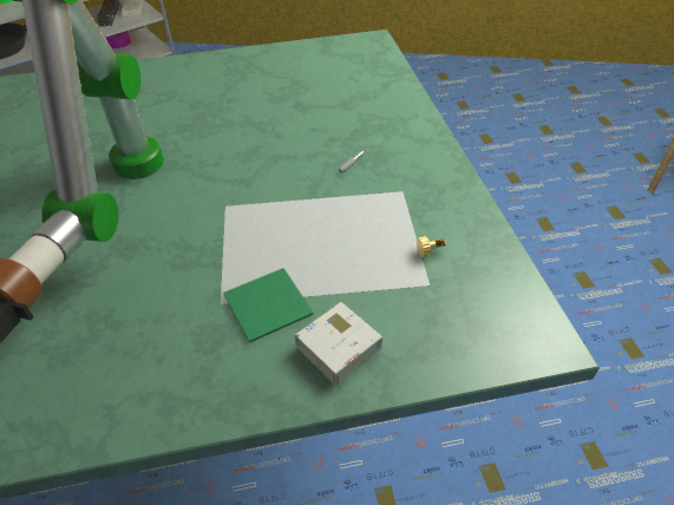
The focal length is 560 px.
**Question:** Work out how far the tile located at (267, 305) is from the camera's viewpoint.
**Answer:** 74.9 cm.

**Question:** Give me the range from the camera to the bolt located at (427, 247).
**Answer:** Its depth is about 79.2 cm.

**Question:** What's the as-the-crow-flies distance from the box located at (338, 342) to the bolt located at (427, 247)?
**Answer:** Approximately 20.7 cm.

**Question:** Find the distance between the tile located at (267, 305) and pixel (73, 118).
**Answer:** Best guess: 34.3 cm.

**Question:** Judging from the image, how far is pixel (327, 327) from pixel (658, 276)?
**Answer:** 172.3 cm or so.

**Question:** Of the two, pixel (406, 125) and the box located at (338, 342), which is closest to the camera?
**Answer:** The box located at (338, 342) sits closer.

